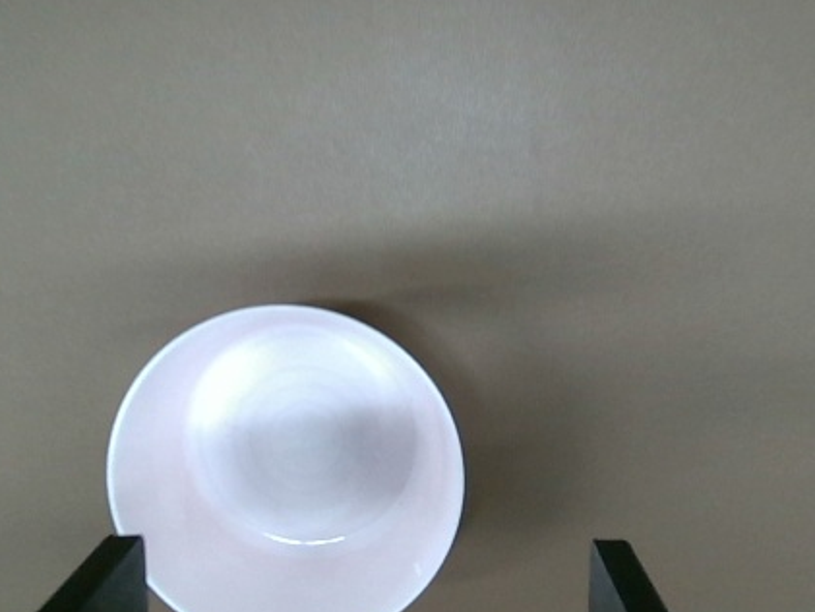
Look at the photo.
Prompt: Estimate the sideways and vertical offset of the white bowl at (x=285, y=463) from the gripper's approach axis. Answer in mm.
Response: Left: 42 mm and down: 25 mm.

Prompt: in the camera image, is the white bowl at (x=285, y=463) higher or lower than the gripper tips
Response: Higher.

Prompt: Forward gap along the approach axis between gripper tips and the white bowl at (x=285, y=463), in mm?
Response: 129 mm.

